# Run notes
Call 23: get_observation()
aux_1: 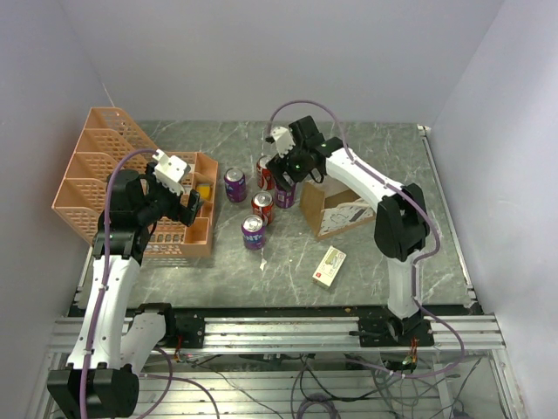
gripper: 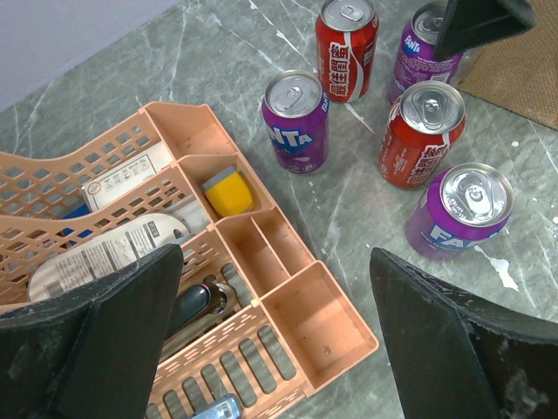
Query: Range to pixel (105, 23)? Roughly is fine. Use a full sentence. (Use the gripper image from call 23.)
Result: The depth of pixel (105, 23) is 507 mm.
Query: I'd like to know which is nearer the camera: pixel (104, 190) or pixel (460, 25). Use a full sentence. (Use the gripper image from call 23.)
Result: Checking pixel (104, 190) against pixel (460, 25), the one with less depth is pixel (460, 25).
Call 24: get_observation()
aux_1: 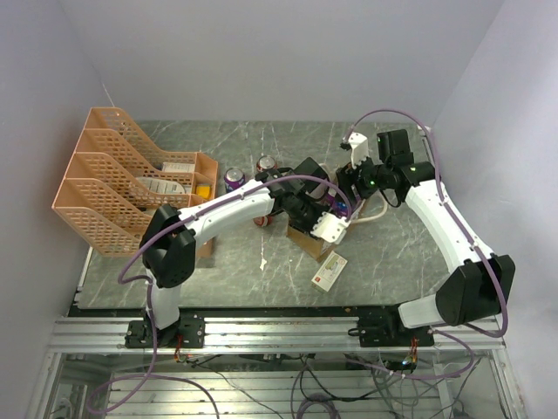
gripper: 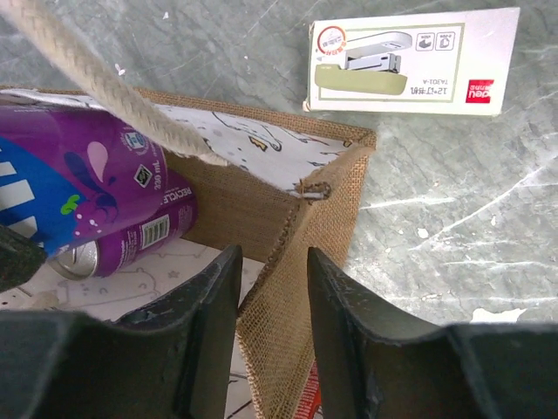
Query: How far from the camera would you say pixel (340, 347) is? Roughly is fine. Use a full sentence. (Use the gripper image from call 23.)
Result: Seen from the camera, pixel (340, 347) lies at a depth of 347 mm.
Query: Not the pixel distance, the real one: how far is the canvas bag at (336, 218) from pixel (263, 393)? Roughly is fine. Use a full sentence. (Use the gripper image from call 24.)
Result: As the crow flies, the canvas bag at (336, 218) to pixel (263, 393) is 122 mm.
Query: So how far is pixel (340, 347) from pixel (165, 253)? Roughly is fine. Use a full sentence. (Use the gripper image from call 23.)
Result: distance from pixel (340, 347) to pixel (165, 253) is roughly 271 mm
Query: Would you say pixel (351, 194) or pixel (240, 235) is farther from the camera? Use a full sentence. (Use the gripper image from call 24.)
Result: Measured from the camera, the farther of pixel (351, 194) and pixel (240, 235) is pixel (240, 235).
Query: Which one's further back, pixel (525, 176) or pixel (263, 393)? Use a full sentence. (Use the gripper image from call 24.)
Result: Comparing pixel (525, 176) with pixel (263, 393), the object at greater depth is pixel (525, 176).
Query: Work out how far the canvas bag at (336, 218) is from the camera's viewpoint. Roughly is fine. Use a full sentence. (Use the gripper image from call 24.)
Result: The scene depth at the canvas bag at (336, 218) is 236 mm.
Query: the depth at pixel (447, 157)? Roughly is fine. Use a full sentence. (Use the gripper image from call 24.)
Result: Relative to the camera, pixel (447, 157) sits at a depth of 234 mm.
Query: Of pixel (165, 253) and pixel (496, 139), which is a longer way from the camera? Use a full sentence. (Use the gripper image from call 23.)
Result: Between pixel (496, 139) and pixel (165, 253), the one that lies farther from the camera is pixel (496, 139).
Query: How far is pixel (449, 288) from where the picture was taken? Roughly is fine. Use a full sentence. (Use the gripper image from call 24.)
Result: The z-distance from the camera to pixel (449, 288) is 258 mm.
